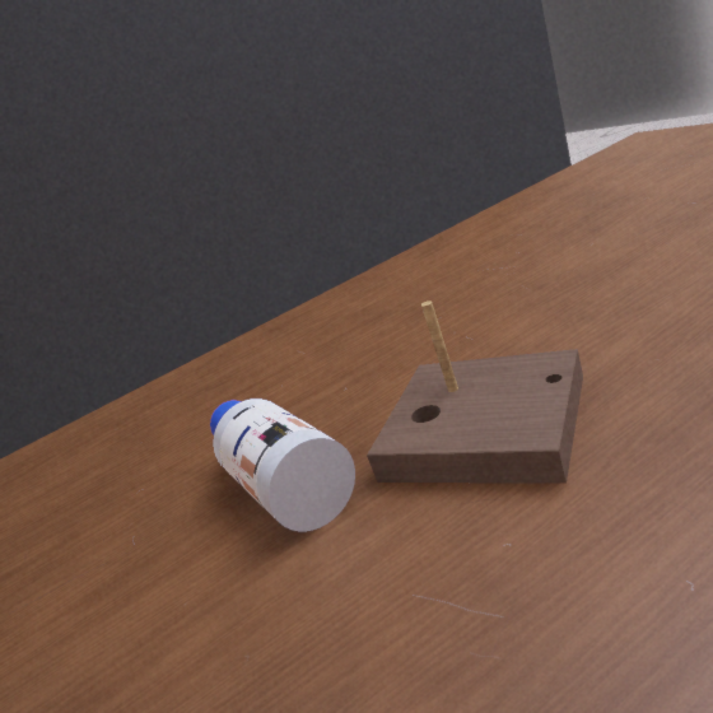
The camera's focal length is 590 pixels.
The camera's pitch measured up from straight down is 67°.
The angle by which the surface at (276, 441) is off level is 8°.
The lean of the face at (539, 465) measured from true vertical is 0°.
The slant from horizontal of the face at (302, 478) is 90°.
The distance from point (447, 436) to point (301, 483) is 8 cm.
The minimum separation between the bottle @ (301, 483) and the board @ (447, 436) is 1 cm.
